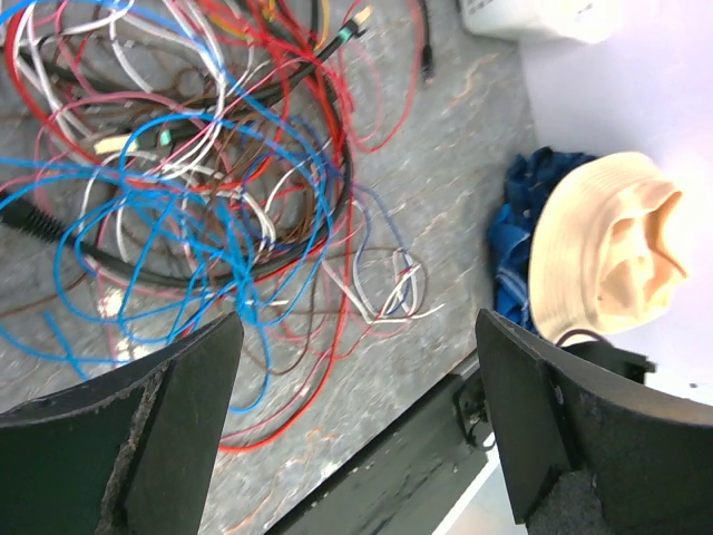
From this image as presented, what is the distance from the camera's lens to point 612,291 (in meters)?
0.52

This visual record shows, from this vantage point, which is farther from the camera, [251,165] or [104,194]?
[251,165]

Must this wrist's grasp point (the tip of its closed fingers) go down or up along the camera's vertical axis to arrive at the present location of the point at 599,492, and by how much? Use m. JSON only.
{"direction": "down", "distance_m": 0.019}

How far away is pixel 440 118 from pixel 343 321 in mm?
266

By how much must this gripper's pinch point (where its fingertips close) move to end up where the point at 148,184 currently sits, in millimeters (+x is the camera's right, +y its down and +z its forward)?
(-115, -65, 87)

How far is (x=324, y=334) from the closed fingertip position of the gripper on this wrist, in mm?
196

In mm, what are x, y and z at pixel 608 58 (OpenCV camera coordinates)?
(351, -301, 616)

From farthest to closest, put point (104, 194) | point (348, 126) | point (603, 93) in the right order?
point (603, 93)
point (348, 126)
point (104, 194)

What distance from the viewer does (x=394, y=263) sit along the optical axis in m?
0.41

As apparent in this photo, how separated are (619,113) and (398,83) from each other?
39.2 cm

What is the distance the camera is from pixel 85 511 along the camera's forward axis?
0.220ft

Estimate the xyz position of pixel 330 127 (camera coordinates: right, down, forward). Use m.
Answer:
(-0.025, -0.111, 0.343)

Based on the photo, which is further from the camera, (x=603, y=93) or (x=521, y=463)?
(x=603, y=93)

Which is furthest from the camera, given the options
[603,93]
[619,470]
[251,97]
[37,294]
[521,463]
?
[603,93]

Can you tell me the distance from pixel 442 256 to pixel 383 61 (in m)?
0.20

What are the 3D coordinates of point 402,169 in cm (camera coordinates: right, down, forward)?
(3.9, -9.6, 42.5)

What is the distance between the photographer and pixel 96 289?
9.05 inches

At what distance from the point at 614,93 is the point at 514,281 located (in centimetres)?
34.6

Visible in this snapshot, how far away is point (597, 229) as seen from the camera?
499 mm

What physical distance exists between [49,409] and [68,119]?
0.20 metres

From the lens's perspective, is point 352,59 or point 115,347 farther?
point 352,59

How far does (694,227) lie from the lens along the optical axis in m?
0.60

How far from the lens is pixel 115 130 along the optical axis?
228 mm

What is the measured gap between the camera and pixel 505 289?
51.5cm

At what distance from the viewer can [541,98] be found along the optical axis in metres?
0.68

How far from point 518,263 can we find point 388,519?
31.2 cm

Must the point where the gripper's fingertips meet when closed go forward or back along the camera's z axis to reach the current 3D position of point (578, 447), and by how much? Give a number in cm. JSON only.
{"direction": "back", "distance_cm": 7.0}
